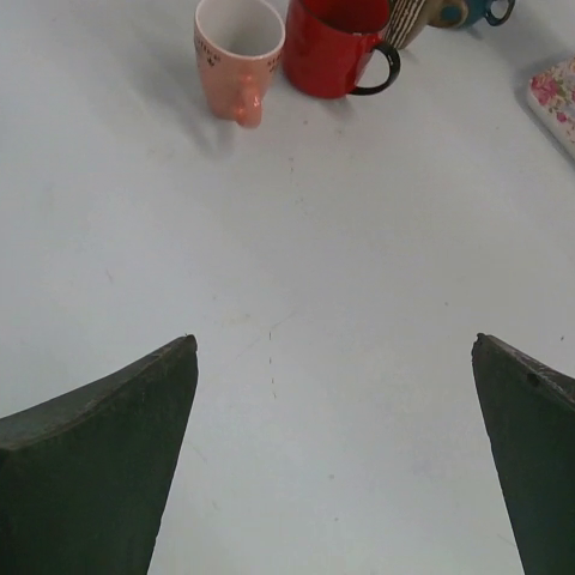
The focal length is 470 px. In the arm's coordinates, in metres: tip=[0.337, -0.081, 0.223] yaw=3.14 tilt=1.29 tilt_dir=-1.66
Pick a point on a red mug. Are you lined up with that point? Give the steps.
Red mug: pixel (332, 35)
Spot straight below the gripper: (260, 426)
Offset right in the image ≈ 0.034 m
Offset up in the image ≈ 0.312 m
Image right, in the arm's axes = (cos(yaw), sin(yaw)) = (cos(3.14), sin(3.14)) = (-1.000, 0.002)
Image up, in the arm's axes = (-sin(yaw), cos(yaw)) = (-0.002, -1.000)
Move = offset right × image right + offset up × image up = 0.034 × (-1.000, 0.002) + 0.312 × (-0.002, -1.000) = (-0.035, -0.312) m
New position = tip + move = (0.337, -0.081) + (-0.035, -0.312) = (0.302, -0.393) m
Distance to move = √((-0.035)² + (-0.312)²) = 0.314 m
Lined up (within 0.02 m)? 0.314 ≥ 0.02, so no
